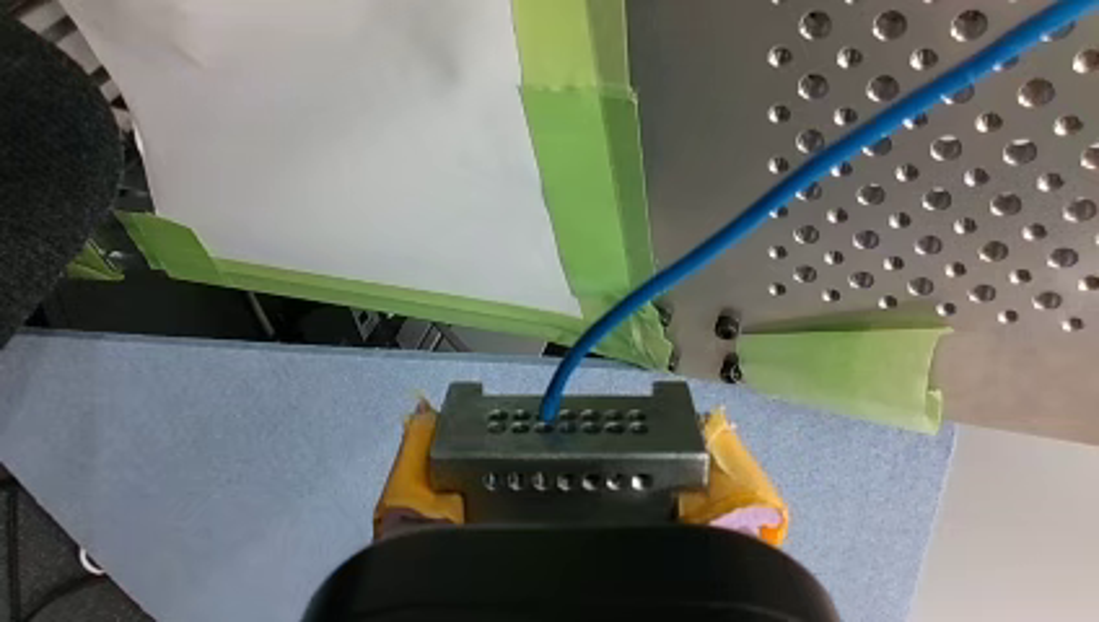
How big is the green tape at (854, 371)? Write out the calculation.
True span ≈ 7.8 cm
Opposite edges: (745, 380), (929, 380)
Span in pixels = 929 − 745 = 184 px
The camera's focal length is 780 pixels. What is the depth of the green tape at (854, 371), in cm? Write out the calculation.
Distance from the camera = focal length × true span / span in pixels = 780 × 7.8 / 184 = 33.1 cm
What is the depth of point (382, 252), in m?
0.404
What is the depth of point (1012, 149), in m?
0.240
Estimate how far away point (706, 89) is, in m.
0.259
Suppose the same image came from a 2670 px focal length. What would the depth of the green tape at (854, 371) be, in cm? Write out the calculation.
Distance from the camera = focal length × true span / span in pixels = 2670 × 7.8 / 184 = 113.2 cm
